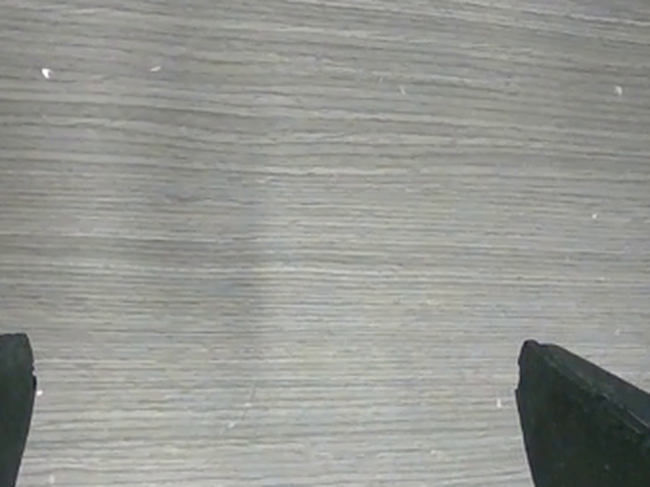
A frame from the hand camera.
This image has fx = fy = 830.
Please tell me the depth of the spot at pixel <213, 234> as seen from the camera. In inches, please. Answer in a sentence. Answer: The spot at pixel <213, 234> is at a depth of 11.5 inches.
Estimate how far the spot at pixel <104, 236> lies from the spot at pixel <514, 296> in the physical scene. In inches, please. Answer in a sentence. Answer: The distance from the spot at pixel <514, 296> to the spot at pixel <104, 236> is 6.3 inches.
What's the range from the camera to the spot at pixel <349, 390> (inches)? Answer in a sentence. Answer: The spot at pixel <349, 390> sits 12.3 inches from the camera.
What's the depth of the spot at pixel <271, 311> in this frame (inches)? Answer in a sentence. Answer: Looking through the camera, the spot at pixel <271, 311> is about 11.8 inches away.
